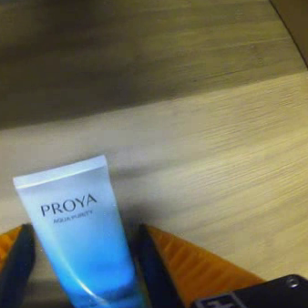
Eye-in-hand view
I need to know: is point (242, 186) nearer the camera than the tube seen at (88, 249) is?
No
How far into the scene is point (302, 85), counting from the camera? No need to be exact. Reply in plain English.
In this image, the depth of point (302, 85) is roughly 190 mm.
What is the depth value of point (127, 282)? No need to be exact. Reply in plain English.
Measured from the camera, point (127, 282) is 126 mm away.
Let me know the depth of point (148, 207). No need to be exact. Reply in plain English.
The estimated depth of point (148, 207) from the camera is 153 mm.
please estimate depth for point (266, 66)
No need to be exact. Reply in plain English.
Looking through the camera, point (266, 66) is about 186 mm away.
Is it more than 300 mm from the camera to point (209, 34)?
No
